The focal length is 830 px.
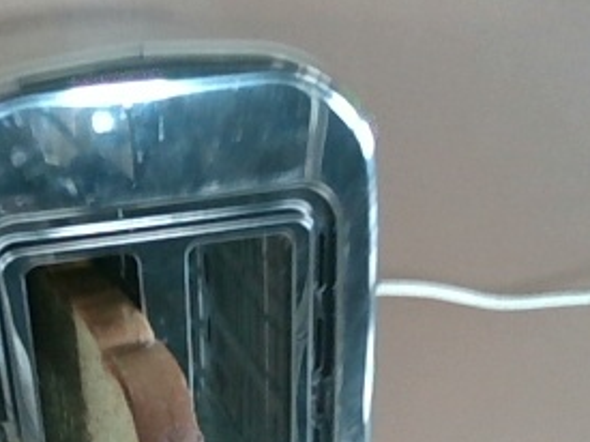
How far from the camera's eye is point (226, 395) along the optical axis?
0.36 m

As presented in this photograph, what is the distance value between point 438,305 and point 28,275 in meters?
0.33

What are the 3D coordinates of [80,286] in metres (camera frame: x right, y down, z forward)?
(-0.073, 0.022, 0.275)

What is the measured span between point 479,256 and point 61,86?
1.162 ft

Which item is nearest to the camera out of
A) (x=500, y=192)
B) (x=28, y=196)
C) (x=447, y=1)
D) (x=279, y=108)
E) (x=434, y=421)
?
(x=28, y=196)

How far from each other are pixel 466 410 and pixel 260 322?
0.30 m

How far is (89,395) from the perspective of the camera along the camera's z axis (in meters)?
0.26

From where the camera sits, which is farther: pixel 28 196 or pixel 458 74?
pixel 458 74

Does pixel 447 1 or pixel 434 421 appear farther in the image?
pixel 434 421

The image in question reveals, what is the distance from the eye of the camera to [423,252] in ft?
1.71

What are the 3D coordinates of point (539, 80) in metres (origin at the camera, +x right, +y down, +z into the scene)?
(0.140, -0.080, 0.517)

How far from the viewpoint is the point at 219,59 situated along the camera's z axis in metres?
0.26

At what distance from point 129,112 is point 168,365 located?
0.08 meters

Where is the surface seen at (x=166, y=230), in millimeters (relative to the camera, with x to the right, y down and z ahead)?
(-41, 3, 261)

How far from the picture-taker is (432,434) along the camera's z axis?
22.38 inches

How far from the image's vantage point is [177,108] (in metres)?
0.25

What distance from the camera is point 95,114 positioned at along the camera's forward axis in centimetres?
24.4

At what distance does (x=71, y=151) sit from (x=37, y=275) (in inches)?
1.97

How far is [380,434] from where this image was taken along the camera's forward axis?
21.76 inches

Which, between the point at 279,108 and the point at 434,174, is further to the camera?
the point at 434,174

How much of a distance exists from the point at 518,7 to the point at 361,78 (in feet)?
0.33

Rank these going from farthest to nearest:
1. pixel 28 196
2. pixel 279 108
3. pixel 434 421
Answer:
1. pixel 434 421
2. pixel 279 108
3. pixel 28 196

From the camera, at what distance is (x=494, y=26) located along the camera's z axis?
495mm
